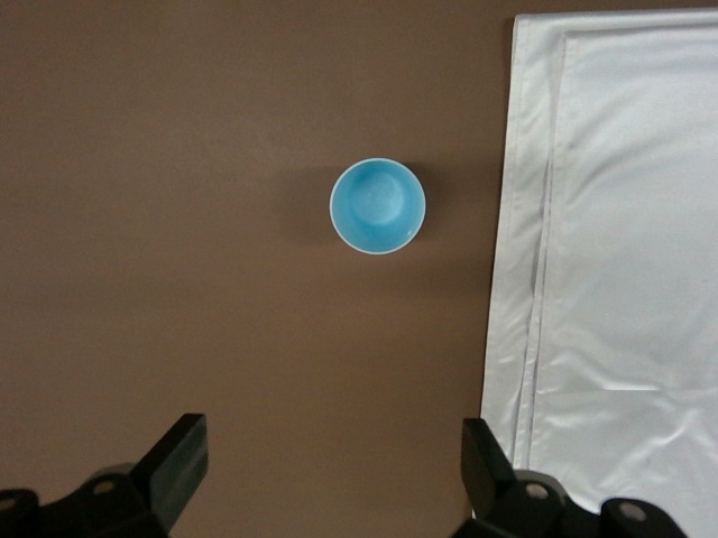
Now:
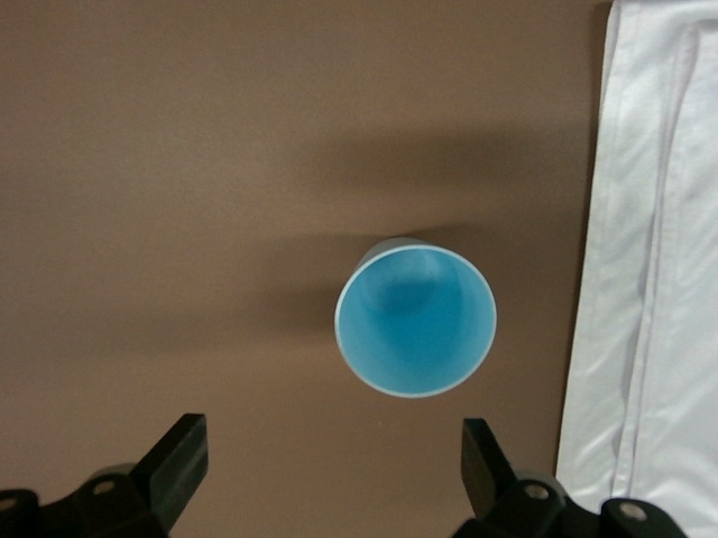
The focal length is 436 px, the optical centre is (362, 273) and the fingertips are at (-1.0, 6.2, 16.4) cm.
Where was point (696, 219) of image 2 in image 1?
[575, 162]
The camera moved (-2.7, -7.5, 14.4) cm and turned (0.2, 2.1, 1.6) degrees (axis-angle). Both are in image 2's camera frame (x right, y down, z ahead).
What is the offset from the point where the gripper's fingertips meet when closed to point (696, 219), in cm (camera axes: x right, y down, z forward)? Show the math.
In image 1: (575, 162)
Lens distortion: small
Corrected for the turn = (575, 162) rotated by (-0.2, -2.1, -1.6) degrees = (552, 160)
Disparity in x = 552 - 696 = -144 px
Pixels from centre = 552 - 362 = 190 px
Depth = (focal length * move right - pixels from centre * move ahead) / disparity = (436 * (-2.7) - 190 * 14.4) / (-144) = (-1177.2 - 2736) / (-144) = -3913.2 / (-144) = 27.2 cm
Right of the camera ~ 21.1 cm
Down from the camera ~ -3.5 cm
From the fingertips = (right, down, depth) - fingertips = (21.1, -3.5, 27.2) - (-1.0, 6.2, 16.4) = (22.1, -9.7, 10.8) cm
Would closing now pinch that exact spot? no
